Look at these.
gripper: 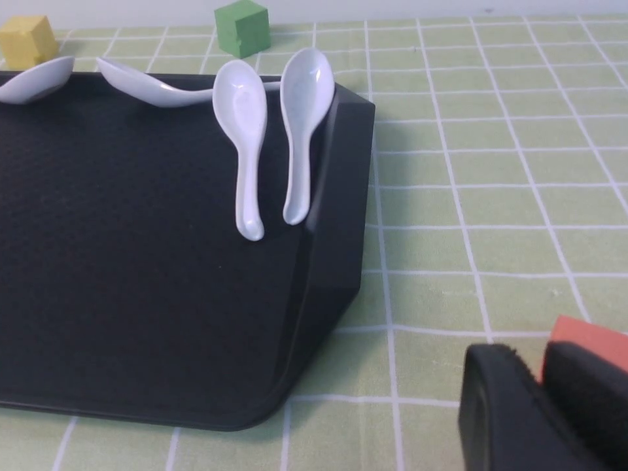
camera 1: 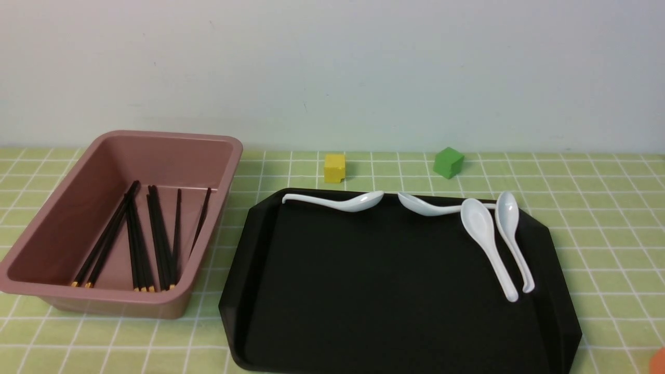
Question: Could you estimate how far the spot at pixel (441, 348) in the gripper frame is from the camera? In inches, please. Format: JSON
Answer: {"result_in": 11.1}

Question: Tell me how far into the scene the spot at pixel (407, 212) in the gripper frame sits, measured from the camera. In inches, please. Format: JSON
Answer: {"result_in": 14.0}

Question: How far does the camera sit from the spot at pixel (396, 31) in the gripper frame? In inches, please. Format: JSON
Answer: {"result_in": 21.4}

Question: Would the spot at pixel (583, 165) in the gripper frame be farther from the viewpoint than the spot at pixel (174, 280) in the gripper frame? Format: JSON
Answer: {"result": true}

